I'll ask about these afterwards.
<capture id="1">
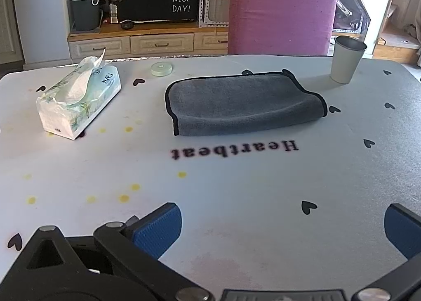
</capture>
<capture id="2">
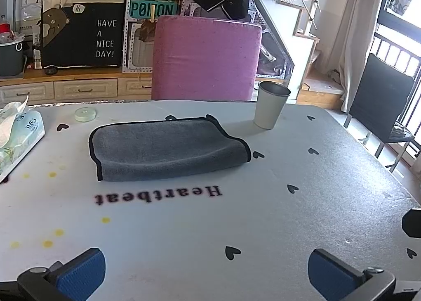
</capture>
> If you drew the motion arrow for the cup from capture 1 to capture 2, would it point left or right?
Left.
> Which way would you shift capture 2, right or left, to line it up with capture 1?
Right.
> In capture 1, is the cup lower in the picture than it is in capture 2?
No.
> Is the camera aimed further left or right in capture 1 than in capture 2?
Left.
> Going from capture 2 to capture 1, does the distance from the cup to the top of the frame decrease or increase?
Decrease.
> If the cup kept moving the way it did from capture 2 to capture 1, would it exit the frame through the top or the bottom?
The top.
